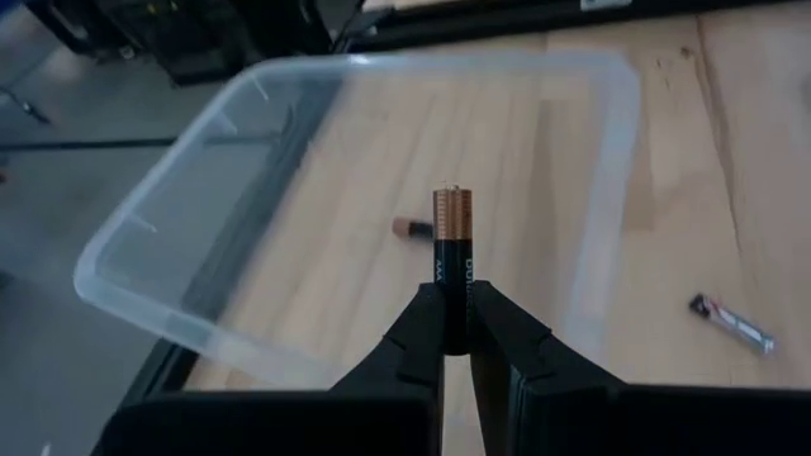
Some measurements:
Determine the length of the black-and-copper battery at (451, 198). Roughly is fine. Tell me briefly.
It's about 4cm long.
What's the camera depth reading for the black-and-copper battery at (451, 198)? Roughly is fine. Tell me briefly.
Its depth is about 11cm.
